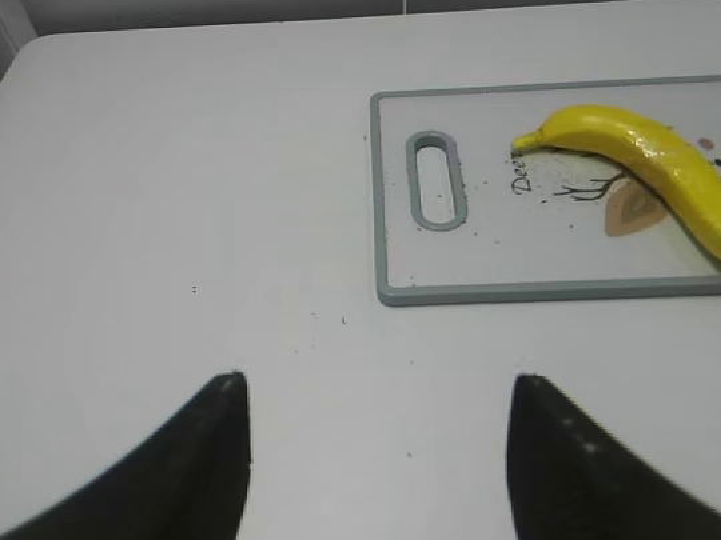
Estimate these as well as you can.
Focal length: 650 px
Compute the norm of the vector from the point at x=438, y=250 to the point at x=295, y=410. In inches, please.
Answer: 5.7 inches.
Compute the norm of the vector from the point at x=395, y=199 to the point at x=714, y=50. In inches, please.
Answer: 13.4 inches.
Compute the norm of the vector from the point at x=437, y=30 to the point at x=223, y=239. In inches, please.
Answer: 12.5 inches.
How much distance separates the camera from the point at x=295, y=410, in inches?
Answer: 14.9 inches.
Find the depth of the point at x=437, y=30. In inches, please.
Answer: 24.8 inches.
